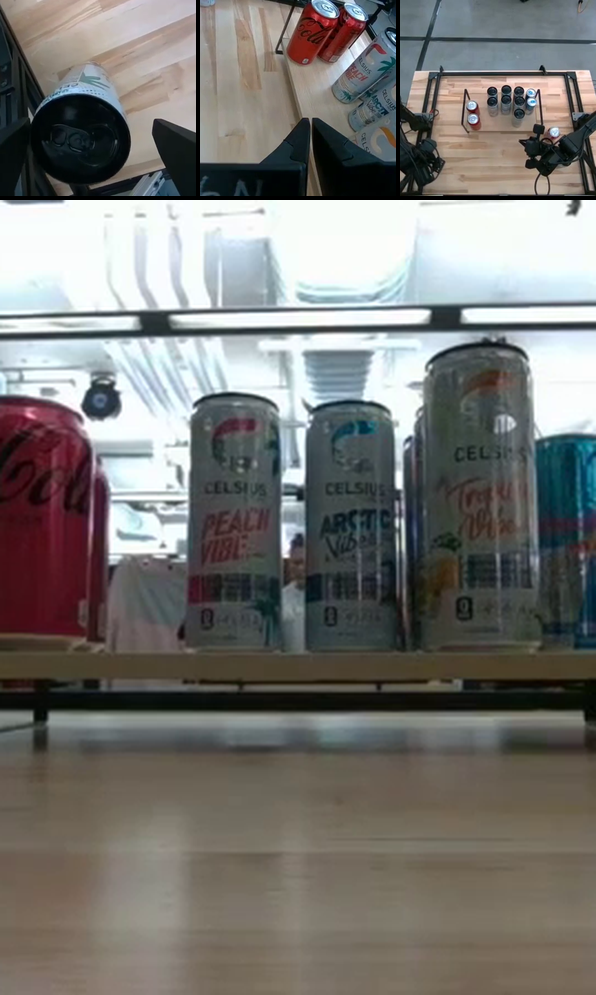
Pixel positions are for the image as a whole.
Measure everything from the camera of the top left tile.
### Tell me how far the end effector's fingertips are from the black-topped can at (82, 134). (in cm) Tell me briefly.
The distance from the fingertips to the black-topped can at (82, 134) is 1.1 cm.

